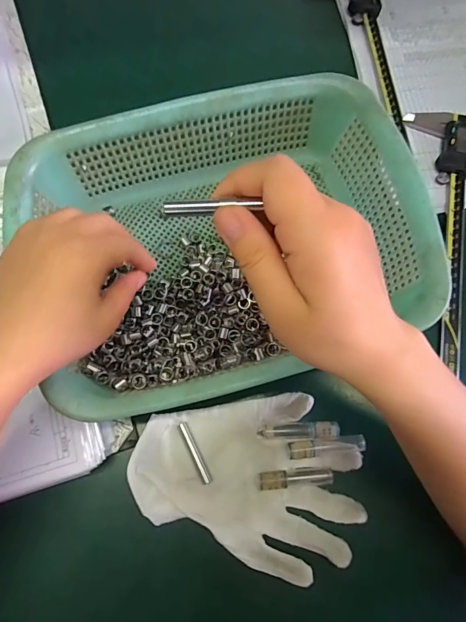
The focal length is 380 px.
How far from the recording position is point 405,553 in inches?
11.39

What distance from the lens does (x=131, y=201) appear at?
359 mm

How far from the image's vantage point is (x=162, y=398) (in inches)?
9.93

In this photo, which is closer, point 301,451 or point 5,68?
point 301,451

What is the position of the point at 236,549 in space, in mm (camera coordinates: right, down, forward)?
(3, 175, 282)

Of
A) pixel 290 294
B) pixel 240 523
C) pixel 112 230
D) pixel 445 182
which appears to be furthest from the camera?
pixel 445 182

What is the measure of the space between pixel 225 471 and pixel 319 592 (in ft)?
0.409

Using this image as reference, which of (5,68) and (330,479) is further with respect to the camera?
(5,68)

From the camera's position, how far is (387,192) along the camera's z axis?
30.9cm

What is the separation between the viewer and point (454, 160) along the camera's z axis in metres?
0.369

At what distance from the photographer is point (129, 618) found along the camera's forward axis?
1.010ft

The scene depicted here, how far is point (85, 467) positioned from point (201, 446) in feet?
0.286

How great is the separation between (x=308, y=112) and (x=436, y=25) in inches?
9.80

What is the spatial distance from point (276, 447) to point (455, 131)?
0.347 meters

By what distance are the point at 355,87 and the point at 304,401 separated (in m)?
0.253

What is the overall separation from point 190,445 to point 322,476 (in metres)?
0.105

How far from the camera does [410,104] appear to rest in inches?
15.66

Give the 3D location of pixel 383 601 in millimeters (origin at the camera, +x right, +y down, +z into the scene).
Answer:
(112, 217, 285)

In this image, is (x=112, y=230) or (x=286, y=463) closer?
(x=112, y=230)

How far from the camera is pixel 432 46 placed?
0.423 meters

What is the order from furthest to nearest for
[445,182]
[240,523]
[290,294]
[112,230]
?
[445,182]
[240,523]
[112,230]
[290,294]

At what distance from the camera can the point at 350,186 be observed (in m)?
0.351

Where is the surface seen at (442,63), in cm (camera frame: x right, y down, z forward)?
(22.9, -27.0, 41.4)
